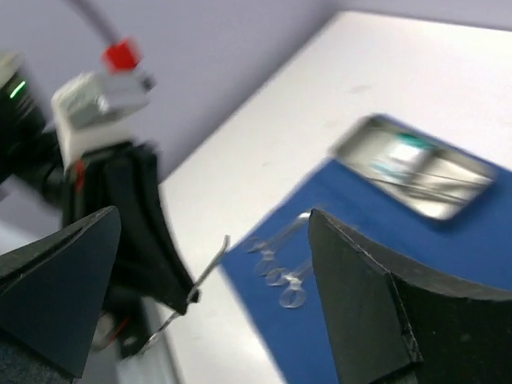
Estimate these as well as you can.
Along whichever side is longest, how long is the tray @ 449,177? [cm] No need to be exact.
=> 20
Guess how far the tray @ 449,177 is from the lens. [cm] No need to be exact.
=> 45
